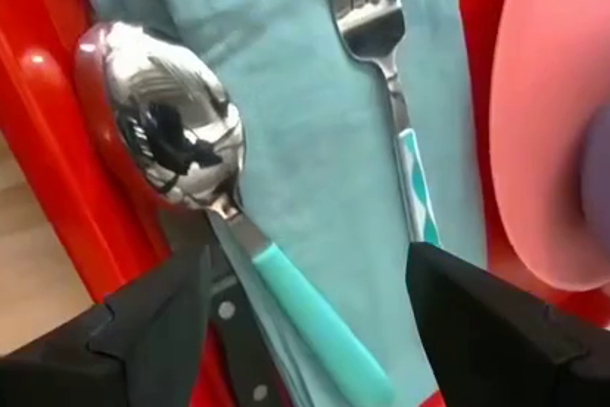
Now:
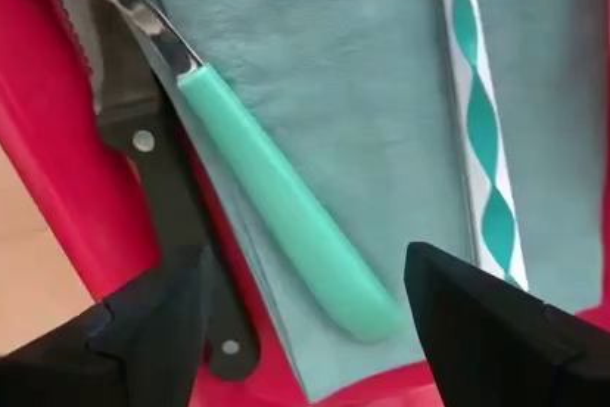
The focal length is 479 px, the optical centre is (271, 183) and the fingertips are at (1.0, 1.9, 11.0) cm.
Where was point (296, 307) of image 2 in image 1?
[323, 397]
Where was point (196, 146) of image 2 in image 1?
[251, 300]
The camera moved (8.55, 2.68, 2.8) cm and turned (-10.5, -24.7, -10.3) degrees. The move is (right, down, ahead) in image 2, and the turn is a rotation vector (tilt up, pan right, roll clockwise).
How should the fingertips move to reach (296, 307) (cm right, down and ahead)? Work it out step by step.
Same point in image 1: (323, 397)
Lens distortion: small
Corrected for the turn = (323, 397) rotated by (10.5, 24.7, 10.3) degrees = (508, 344)
Parallax in x = 508 − 296 = 212 px
Pixels from centre = 508 − 271 = 237 px
Depth = (focal length × move right − pixels from centre × move ahead) ÷ parallax = (479 × 8.55 − 237 × 2.8) ÷ 212 = (4095.45 − 663.6) ÷ 212 = 3431.85 ÷ 212 = 16.2 cm
Right of the camera = (x − centre x) × depth ÷ focal length = (296 − 271) × 16.2 ÷ 479 = 0.8 cm
Down from the camera = (y − centre y) × depth ÷ focal length = (307 − 183) × 16.2 ÷ 479 = 4.2 cm
From the fingertips = (right, down, depth) − fingertips = (0.8, 4.2, 16.2) − (1.0, 1.9, 11.0) = (-0.2, 2.3, 5.2) cm
Between the fingers? no
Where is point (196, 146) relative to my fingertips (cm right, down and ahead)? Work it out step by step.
Same point in image 1: (251, 300)
Lens distortion: small
Corrected for the turn = (251, 300) rotated by (10.5, 24.7, 10.3) degrees = (450, 228)
Parallax in x = 450 − 196 = 254 px
Pixels from centre = 450 − 271 = 179 px
Depth = (focal length × move right − pixels from centre × move ahead) ÷ parallax = (479 × 8.55 − 179 × 2.8) ÷ 254 = (4095.45 − 501.2) ÷ 254 = 3594.25 ÷ 254 = 14.2 cm
Right of the camera = (x − centre x) × depth ÷ focal length = (196 − 271) × 14.2 ÷ 479 = -2.2 cm
Down from the camera = (y − centre y) × depth ÷ focal length = (146 − 183) × 14.2 ÷ 479 = -1.1 cm
From the fingertips = (right, down, depth) − fingertips = (-2.2, -1.1, 14.2) − (1.0, 1.9, 11.0) = (-3.2, -3.0, 3.2) cm
Between the fingers? no
